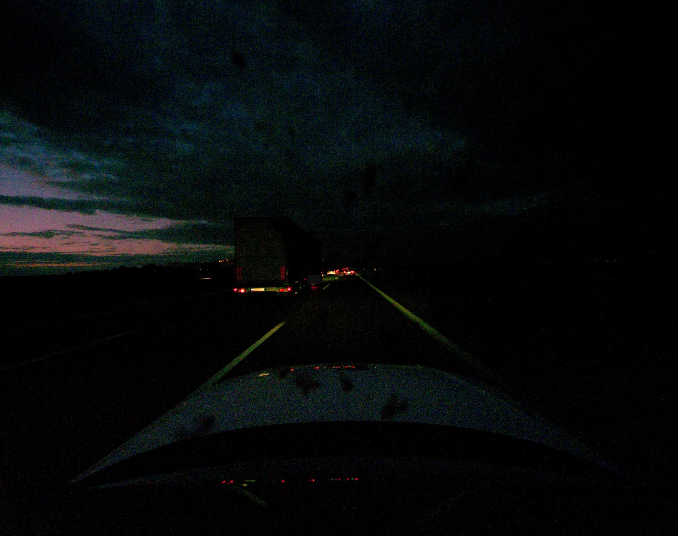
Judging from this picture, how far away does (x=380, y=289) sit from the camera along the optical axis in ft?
58.8

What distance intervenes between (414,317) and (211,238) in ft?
27.8

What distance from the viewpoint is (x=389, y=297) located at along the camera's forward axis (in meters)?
12.6

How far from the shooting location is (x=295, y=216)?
34.3 ft

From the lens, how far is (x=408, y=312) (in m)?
8.38

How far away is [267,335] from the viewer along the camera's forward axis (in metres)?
5.77

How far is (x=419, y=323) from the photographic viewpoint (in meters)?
6.85

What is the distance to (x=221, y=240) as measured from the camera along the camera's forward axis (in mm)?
10506

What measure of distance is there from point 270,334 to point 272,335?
0.07 metres

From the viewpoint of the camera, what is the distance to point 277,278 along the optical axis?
10.5m

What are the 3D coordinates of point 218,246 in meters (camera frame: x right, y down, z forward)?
(-5.15, -0.80, 10.42)

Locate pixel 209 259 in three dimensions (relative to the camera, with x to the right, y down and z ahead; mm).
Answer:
(-5493, -272, 10407)

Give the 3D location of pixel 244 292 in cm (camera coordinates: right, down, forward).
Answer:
(-413, 108, 1061)

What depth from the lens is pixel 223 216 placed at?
1042 cm

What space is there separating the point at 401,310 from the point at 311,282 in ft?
43.6
